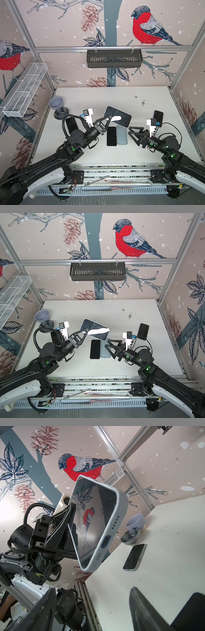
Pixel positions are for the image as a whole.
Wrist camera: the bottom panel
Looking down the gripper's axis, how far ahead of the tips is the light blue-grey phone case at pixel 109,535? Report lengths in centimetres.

1.2 cm.

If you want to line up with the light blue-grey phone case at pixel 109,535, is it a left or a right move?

Right.

